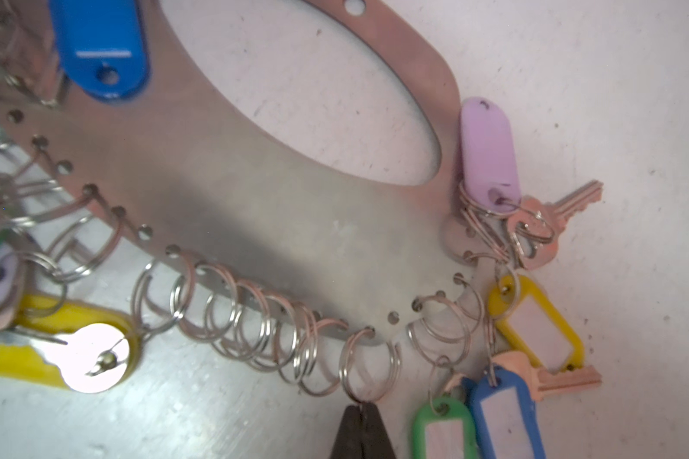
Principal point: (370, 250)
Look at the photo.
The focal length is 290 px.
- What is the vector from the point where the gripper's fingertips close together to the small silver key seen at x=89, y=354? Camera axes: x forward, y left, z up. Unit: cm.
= (-0.8, 7.8, 2.3)
